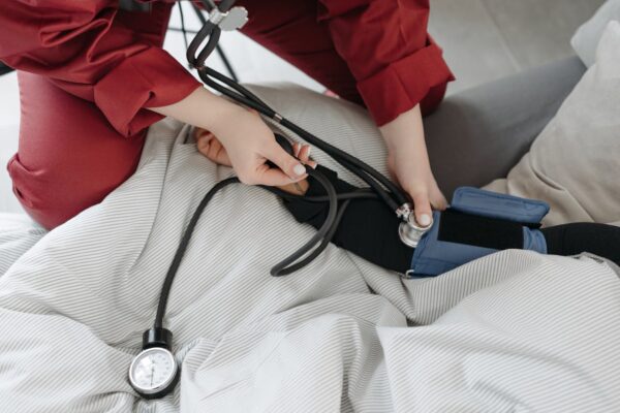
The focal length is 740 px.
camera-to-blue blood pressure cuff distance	0.98 meters
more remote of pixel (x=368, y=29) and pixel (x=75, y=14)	Pixel (x=368, y=29)
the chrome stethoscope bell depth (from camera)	0.98 meters
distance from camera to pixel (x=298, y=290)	0.99 meters
